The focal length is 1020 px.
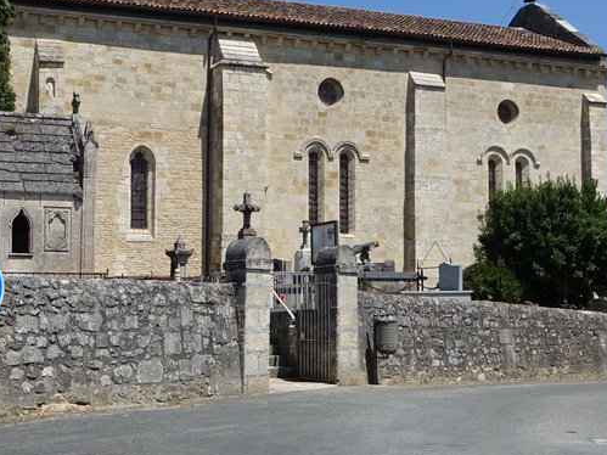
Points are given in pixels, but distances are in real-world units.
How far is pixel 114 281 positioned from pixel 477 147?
27016 mm

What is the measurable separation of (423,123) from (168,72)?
9.38 m

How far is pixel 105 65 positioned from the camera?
32205mm

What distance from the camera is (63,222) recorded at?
19955 mm

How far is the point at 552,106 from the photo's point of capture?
39.5 metres

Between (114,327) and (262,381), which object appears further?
(262,381)

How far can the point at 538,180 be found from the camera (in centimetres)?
3890

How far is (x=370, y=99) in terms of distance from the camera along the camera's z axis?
119 feet

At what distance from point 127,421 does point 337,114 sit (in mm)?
25668

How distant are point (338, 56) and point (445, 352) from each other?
19.0m

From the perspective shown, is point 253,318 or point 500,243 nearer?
point 253,318

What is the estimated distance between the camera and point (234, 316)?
47.8 feet

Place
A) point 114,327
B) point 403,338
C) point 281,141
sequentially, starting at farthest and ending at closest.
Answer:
point 281,141, point 403,338, point 114,327

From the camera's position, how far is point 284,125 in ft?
115

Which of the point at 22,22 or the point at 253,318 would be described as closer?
the point at 253,318

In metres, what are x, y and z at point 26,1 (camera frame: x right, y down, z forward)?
(-8.46, -6.89, 30.49)

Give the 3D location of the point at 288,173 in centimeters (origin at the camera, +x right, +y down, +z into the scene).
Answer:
(-52, -186, 3489)

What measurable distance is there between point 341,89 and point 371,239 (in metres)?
5.36

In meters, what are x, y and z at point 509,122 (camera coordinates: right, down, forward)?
(7.71, -3.98, 38.89)

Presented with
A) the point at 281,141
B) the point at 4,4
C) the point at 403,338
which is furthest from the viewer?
the point at 281,141

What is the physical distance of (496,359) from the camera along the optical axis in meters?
19.5

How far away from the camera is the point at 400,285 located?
28.9 meters

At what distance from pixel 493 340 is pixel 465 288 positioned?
46.0ft
